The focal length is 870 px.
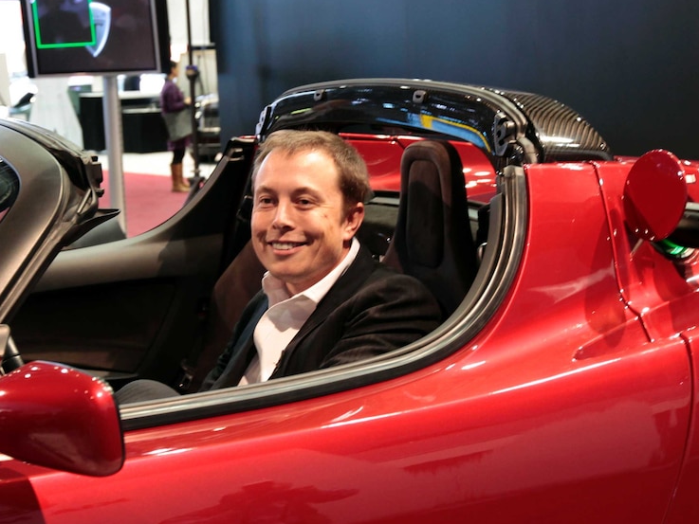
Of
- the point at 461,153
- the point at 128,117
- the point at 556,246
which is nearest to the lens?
the point at 556,246

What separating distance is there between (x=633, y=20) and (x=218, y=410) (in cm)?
408

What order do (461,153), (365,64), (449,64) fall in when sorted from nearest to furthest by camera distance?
(461,153) < (449,64) < (365,64)

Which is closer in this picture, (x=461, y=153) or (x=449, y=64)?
(x=461, y=153)

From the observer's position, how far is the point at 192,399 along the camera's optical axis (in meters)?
1.12

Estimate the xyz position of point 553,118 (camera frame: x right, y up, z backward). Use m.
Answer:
(0.37, 0.26, -1.59)

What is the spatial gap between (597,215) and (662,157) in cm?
13

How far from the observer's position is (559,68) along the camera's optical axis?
5.01 m

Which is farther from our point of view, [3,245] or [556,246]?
[556,246]

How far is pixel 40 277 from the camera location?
118 cm

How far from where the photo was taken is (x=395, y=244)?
73.0 inches

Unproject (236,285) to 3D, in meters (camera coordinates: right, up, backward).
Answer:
(-0.30, -0.06, -2.34)

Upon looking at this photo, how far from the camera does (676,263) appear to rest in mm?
1482

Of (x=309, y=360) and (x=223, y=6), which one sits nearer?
(x=309, y=360)

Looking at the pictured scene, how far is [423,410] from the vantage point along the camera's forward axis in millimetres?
1169

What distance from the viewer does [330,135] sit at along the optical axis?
1.76m

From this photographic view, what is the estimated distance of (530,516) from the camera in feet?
3.98

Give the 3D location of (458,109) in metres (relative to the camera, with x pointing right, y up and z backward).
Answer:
(0.21, 0.30, -1.69)

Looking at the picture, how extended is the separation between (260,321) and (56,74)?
402 cm

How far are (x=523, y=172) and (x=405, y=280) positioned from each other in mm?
304

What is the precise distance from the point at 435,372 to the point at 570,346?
0.23 metres

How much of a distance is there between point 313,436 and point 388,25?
18.6ft

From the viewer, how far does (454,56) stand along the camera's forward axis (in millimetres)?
5726
